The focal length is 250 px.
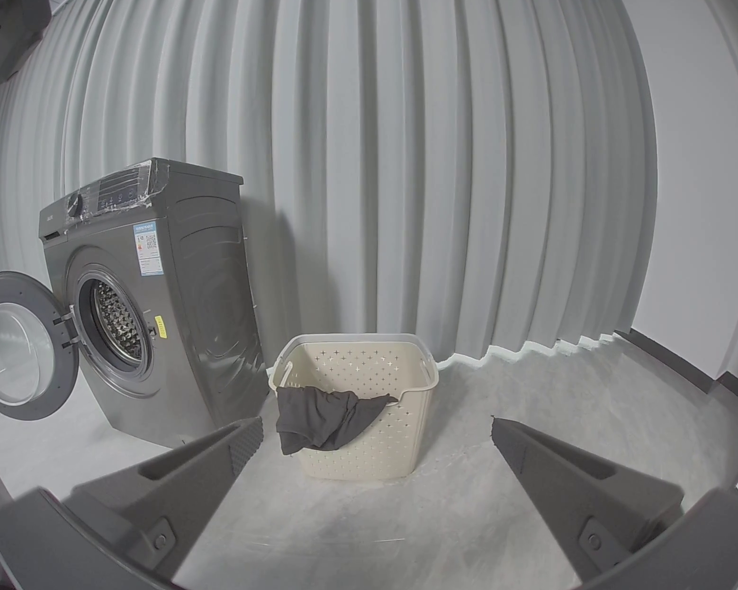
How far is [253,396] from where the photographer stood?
31.64 inches

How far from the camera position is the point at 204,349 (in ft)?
1.80

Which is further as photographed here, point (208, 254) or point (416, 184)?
point (416, 184)

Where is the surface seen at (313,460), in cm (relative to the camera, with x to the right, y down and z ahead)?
(-14.8, 43.9, 57.1)

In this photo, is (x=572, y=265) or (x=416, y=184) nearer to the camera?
(x=416, y=184)

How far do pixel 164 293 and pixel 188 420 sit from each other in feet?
1.28

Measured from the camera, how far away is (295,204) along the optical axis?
0.88 m

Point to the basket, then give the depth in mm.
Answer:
(363,450), 547 mm

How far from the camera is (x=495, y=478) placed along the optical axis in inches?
22.41

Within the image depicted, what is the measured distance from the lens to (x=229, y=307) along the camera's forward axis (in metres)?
0.69

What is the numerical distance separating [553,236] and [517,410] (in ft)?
2.65

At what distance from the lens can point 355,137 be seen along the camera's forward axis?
817 millimetres

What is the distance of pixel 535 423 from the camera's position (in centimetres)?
74.4

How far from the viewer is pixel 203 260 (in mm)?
556

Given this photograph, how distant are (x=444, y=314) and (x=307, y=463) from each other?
78.9 centimetres

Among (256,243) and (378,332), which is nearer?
(256,243)

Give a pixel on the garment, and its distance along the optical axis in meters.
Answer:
[329, 418], 0.470 meters

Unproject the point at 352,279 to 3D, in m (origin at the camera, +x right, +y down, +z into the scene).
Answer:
(-0.067, -0.066, 1.019)

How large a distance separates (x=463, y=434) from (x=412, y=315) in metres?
0.53
